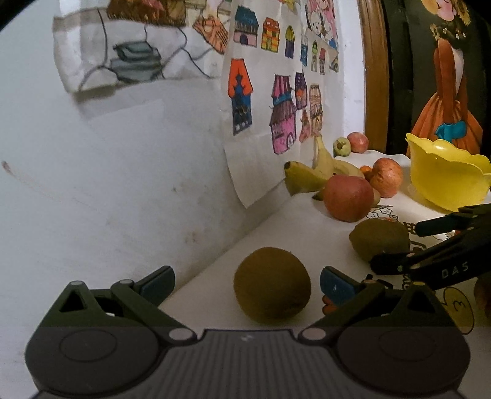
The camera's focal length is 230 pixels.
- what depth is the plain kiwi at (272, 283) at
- About 14.5 cm from the camera.
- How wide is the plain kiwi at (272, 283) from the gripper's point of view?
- Around 5.3 cm across.
